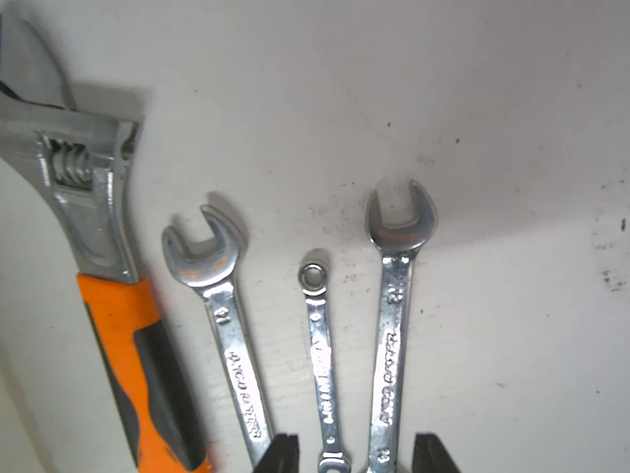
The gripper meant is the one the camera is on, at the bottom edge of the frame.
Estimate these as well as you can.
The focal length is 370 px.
Is the wrenches @ (391, 339) right of the gripper or left of it?
=> Right
depth from camera for the wrenches @ (391, 339)
=> 15.0 cm
